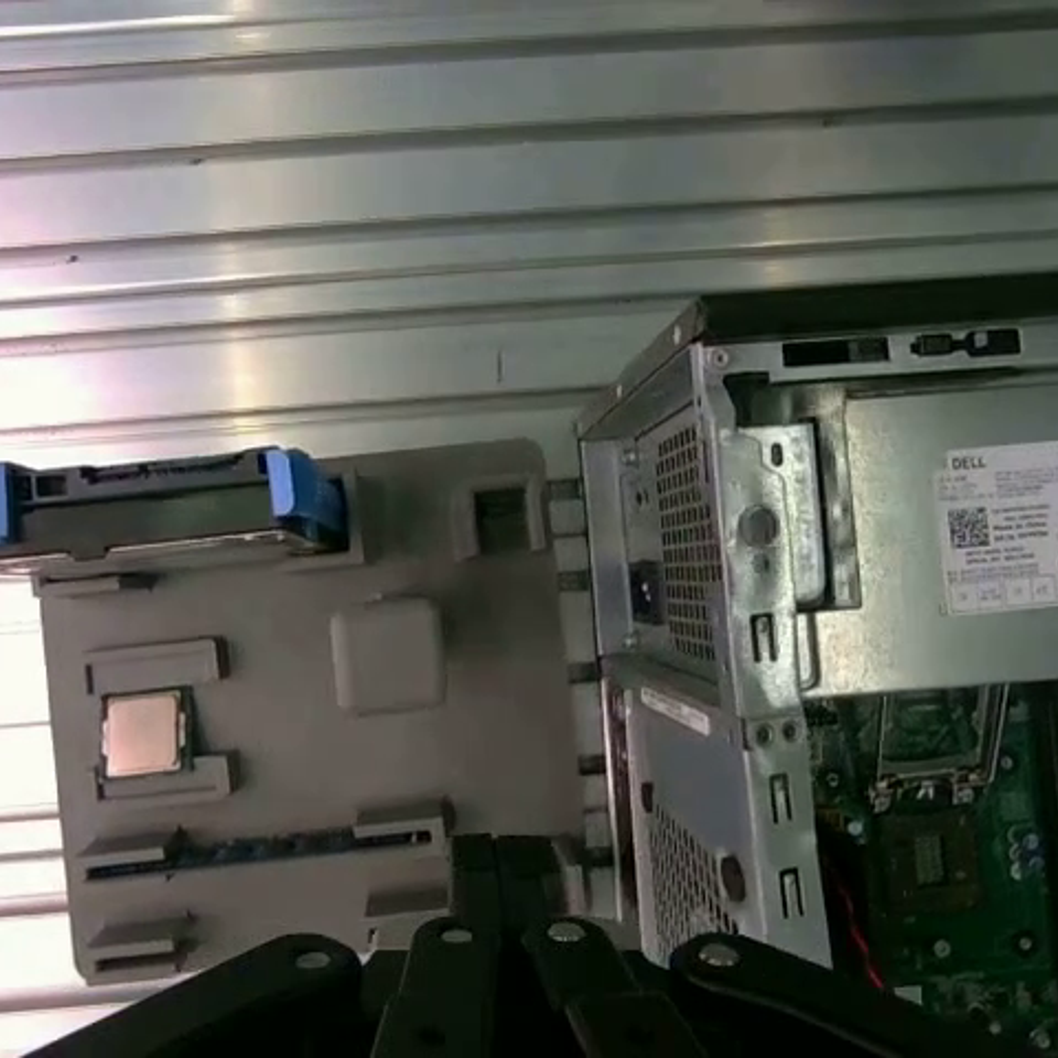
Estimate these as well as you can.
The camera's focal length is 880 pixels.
Input: How much jaw opening does the processor chip at x=144, y=726 require? In cm, please.
Output: Roughly 3 cm.
